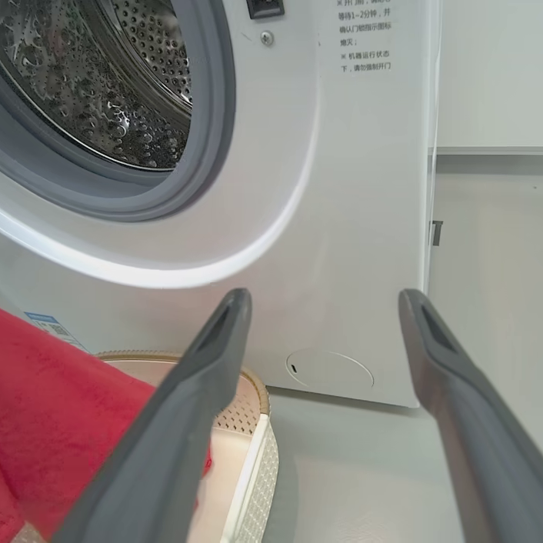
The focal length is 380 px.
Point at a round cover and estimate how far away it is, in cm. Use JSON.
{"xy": [329, 371], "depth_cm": 45.4}
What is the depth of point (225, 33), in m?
0.24
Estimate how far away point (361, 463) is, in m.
0.46
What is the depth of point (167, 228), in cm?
37.3
